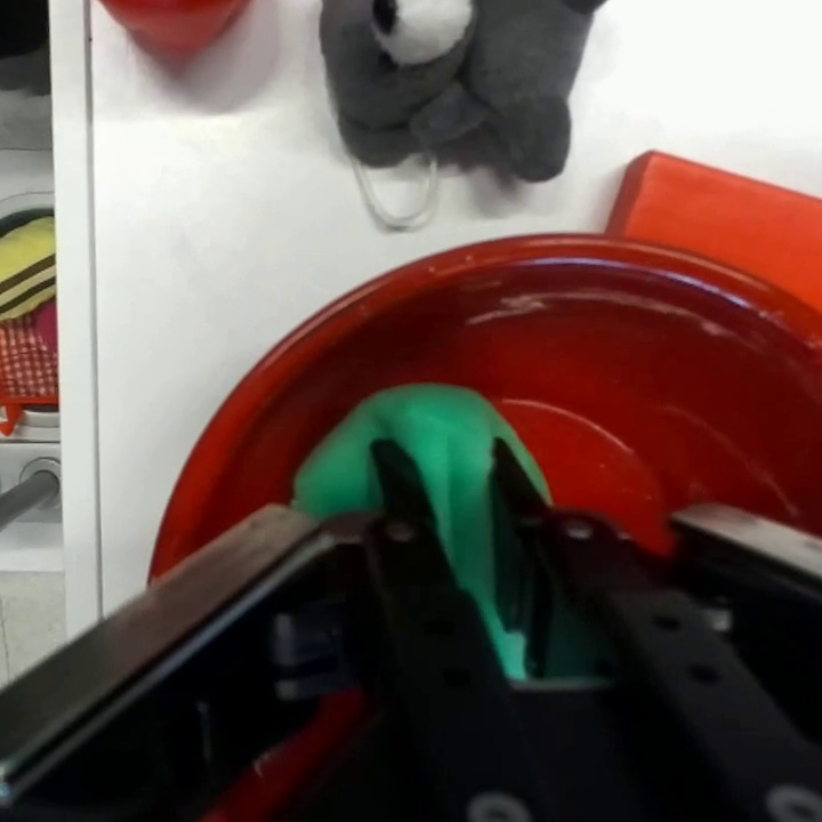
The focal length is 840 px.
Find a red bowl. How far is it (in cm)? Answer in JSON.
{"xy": [684, 392], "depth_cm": 18.2}
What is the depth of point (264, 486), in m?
0.19
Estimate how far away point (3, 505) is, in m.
0.49
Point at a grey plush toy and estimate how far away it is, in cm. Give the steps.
Position in the image: (445, 66)
Edges: (331, 90), (570, 90)
Span in pixels = 570 - 331 = 239 px
Actual span ≈ 5.2 cm
Distance = focal length × actual span / span in pixels = 840 × 5.2 / 239 = 18.3 cm
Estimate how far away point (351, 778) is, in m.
0.09
